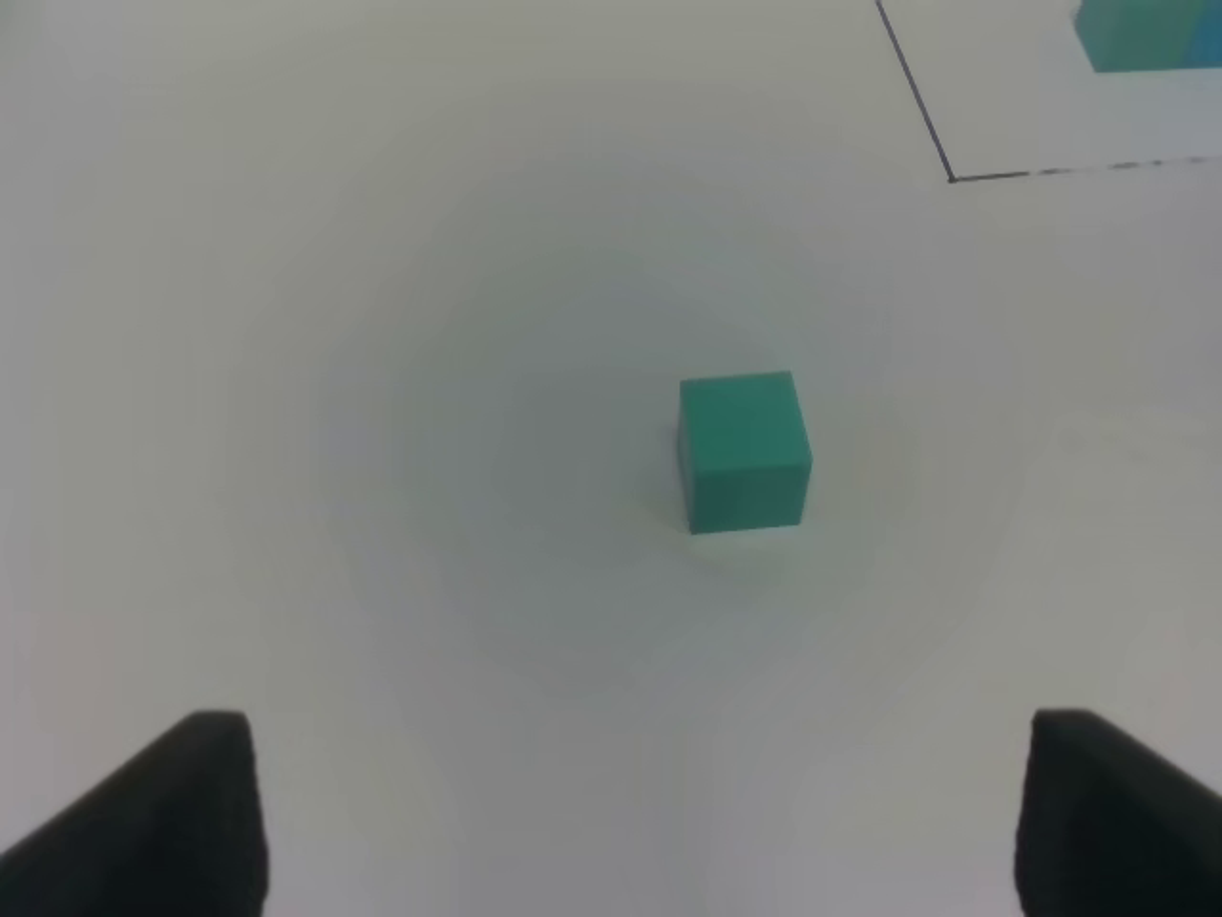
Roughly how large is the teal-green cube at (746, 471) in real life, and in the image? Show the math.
Physical size ≈ 5.5 cm
Endpoints: (738, 377), (751, 528)
Size in the image = sqrt((751 - 738)^2 + (528 - 377)^2) = 152 px
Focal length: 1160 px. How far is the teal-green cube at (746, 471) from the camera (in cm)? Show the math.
Distance = focal length * physical size / size in the image = 1160 * 5.5 / 152 = 42.0 cm
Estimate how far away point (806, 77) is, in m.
0.575
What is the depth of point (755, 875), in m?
0.353
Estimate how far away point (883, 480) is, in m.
0.436
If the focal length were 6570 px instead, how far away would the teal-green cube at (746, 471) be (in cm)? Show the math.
Distance = focal length * physical size / size in the image = 6570 * 5.5 / 152 = 237.7 cm
